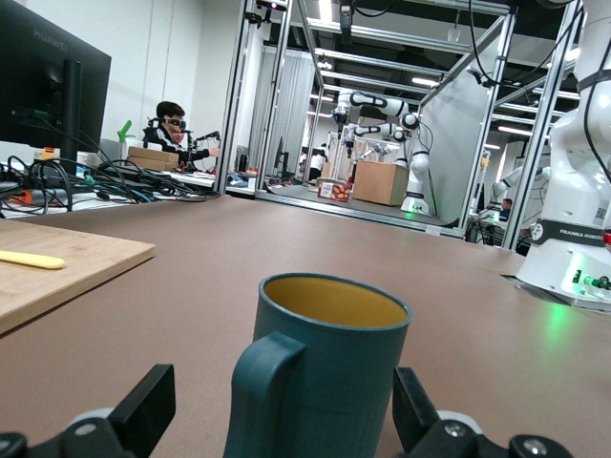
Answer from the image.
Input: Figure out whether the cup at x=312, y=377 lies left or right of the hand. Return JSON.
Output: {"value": "right"}
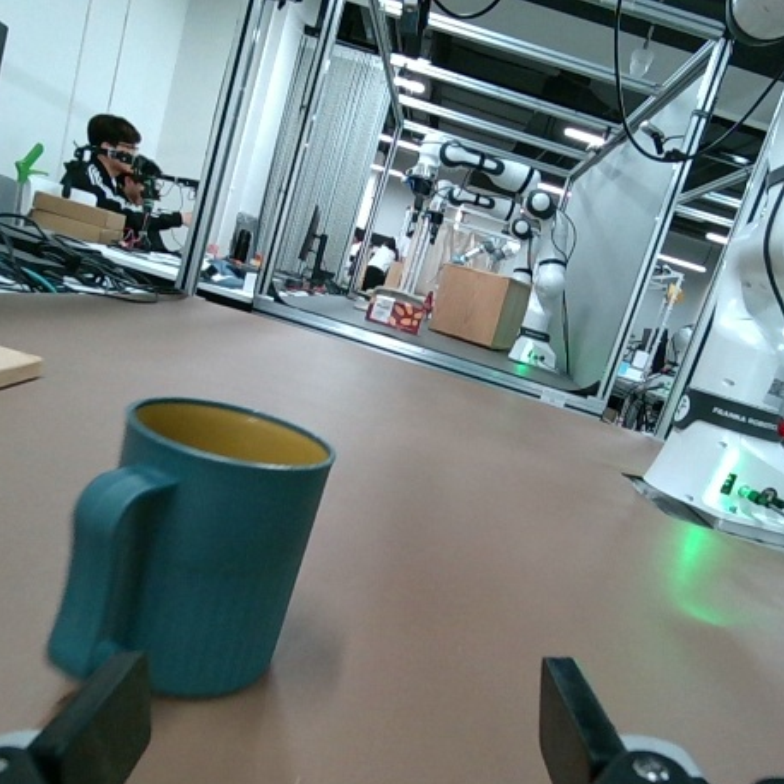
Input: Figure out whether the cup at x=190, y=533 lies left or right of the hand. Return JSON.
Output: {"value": "left"}
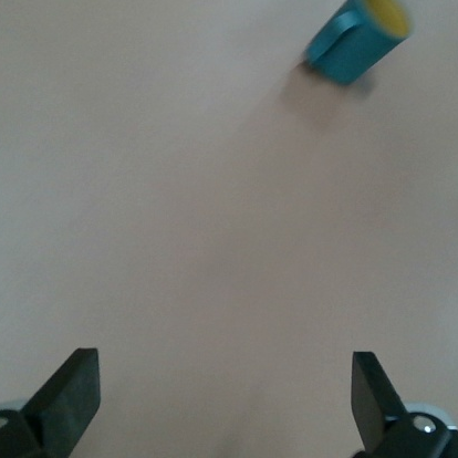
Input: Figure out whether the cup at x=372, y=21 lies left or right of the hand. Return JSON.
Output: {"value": "right"}
